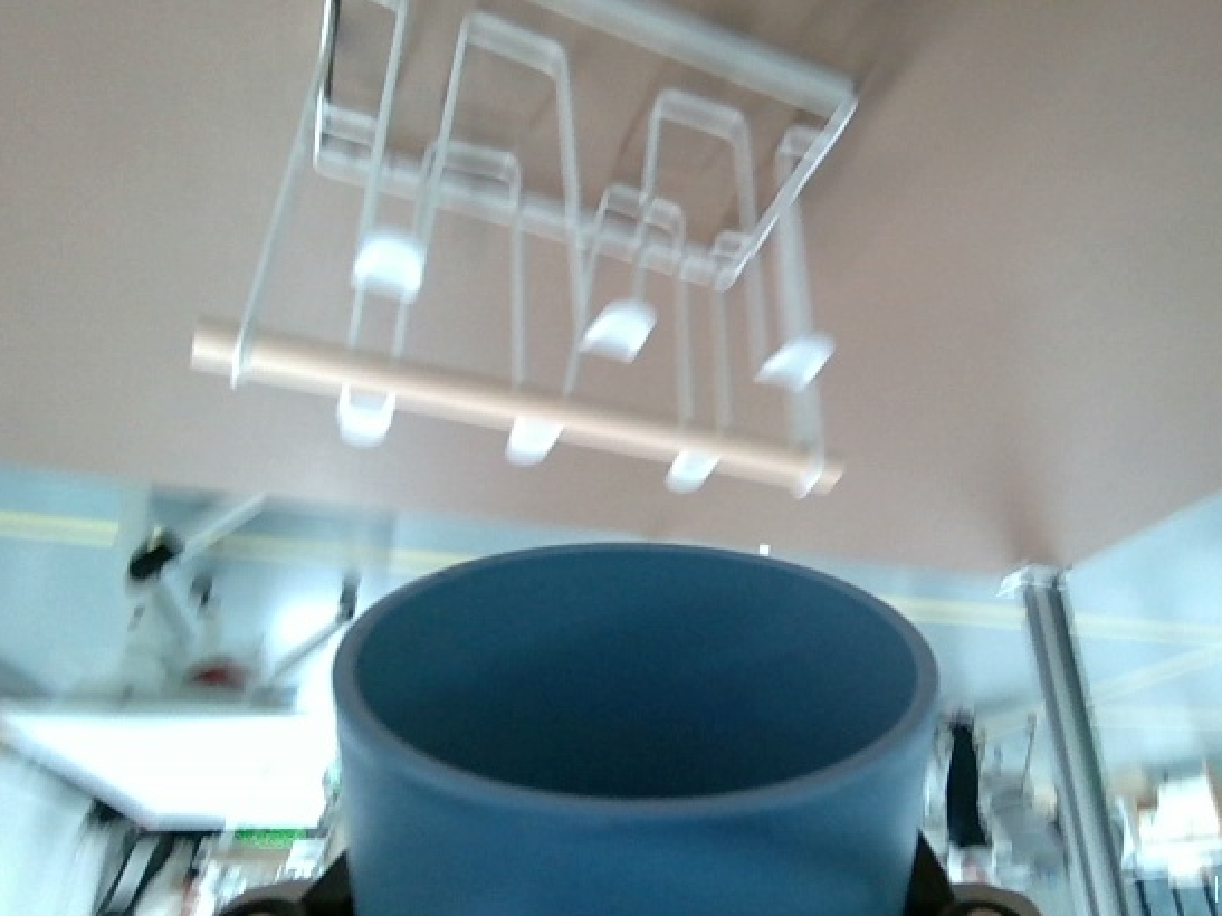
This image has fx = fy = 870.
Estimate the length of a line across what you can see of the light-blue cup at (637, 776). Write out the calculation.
True span ≈ 6.5 cm
Endpoints: (342, 776), (921, 776)
Apparent span = 921 - 342 = 579 px
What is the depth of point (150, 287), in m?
0.51
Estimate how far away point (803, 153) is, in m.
0.43
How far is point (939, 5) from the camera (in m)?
0.37
